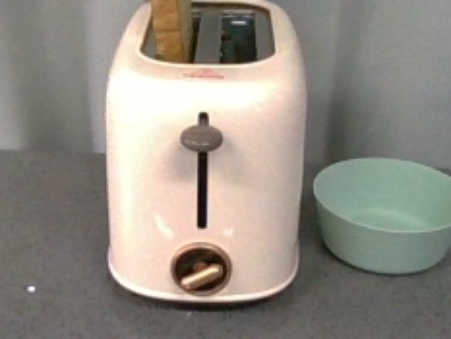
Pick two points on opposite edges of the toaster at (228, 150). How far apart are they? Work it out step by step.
Real span ~ 12.1 cm
Opposite edges: (107, 150), (302, 150)
Apparent span = 302 - 107 = 195 px
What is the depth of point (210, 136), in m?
0.433
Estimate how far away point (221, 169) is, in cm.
46.4
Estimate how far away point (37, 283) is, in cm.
56.3
